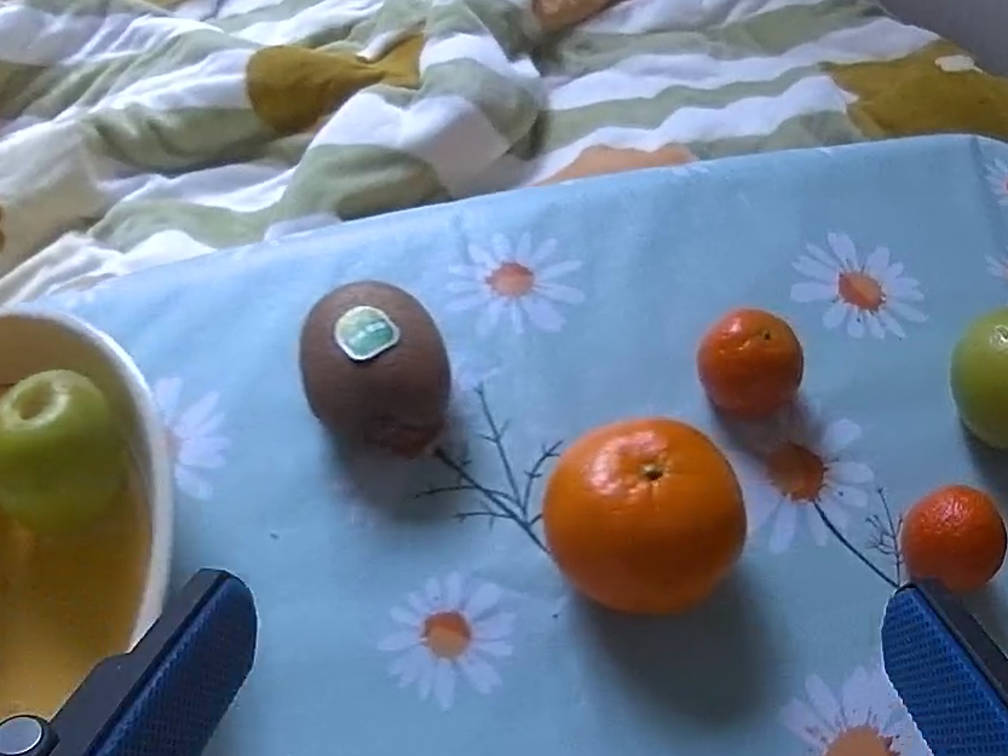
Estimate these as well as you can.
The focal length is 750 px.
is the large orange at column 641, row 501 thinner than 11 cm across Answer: yes
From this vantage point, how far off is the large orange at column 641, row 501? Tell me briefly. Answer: It's 19.1 cm away.
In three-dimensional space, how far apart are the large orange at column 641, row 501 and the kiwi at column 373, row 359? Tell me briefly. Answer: About 9.3 cm.
